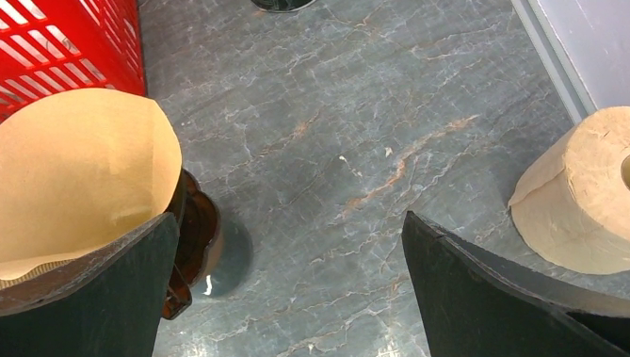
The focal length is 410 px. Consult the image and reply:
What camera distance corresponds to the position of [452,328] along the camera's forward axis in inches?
4.20

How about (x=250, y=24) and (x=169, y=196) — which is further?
(x=250, y=24)

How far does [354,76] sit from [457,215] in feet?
0.61

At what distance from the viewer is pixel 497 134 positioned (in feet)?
1.39

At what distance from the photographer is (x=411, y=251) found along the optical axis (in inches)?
5.57

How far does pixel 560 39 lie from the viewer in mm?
454

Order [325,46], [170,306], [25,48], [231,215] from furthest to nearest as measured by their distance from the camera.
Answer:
[325,46]
[231,215]
[25,48]
[170,306]

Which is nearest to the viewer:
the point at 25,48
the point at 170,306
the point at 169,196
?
the point at 169,196

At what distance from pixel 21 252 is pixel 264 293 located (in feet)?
0.75

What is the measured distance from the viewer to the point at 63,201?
222mm

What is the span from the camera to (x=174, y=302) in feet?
0.68

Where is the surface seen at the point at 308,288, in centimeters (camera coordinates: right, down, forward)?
(-0.7, 10.5, 38.7)

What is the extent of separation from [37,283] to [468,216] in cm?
37.7

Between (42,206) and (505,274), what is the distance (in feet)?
0.74

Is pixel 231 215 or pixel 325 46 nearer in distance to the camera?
pixel 231 215

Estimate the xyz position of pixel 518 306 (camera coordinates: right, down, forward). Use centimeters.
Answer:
(3.7, 2.3, 7.6)

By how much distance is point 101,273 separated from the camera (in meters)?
0.09

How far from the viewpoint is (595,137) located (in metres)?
0.30

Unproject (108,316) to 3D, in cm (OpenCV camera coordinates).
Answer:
(-4.8, 3.2, 9.2)

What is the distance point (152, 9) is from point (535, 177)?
0.48 m

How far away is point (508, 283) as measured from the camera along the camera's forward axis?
8.6 cm

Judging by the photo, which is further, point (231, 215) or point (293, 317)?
point (231, 215)
